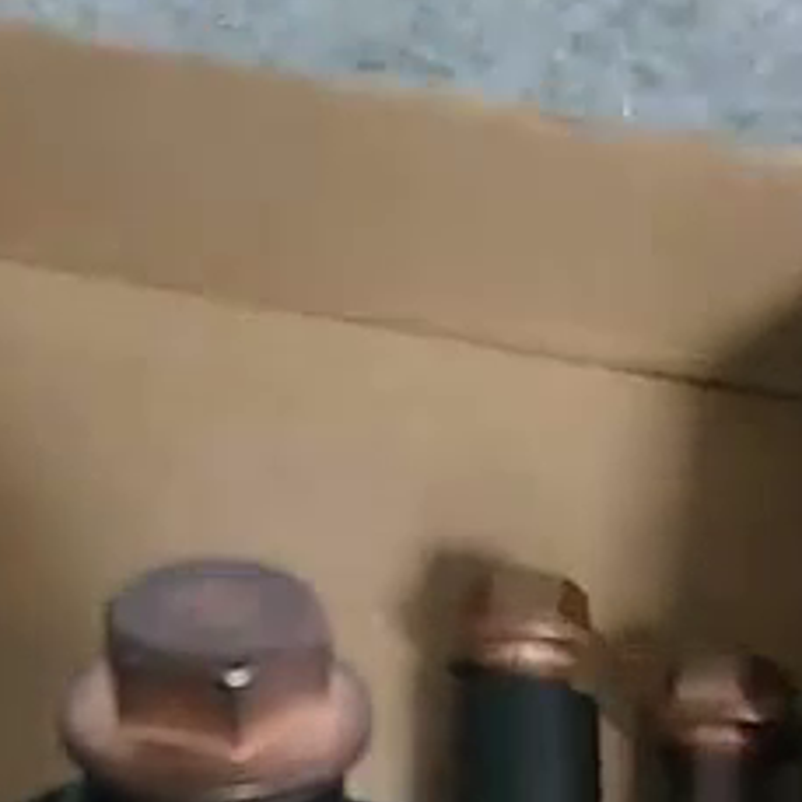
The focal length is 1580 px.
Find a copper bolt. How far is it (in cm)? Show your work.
Pixel: (527, 621)
Opposite edges: (463, 609), (593, 635)
Size in pixels = √((593 − 463)² + (635 − 609)²) = 133 px
True size ≈ 1.6 cm
Depth = focal length × true size / size in pixels = 1580 × 1.6 / 133 = 19.0 cm
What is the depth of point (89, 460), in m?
0.222
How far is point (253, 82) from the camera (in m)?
0.191
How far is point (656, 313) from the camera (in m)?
0.211
